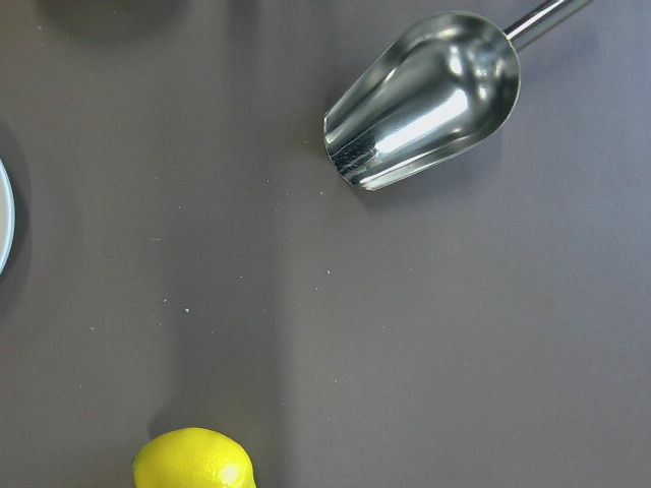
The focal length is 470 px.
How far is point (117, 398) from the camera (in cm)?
38.2
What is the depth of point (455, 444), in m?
0.37
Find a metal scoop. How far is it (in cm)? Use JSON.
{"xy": [427, 96], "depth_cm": 34.3}
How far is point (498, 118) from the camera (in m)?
0.34
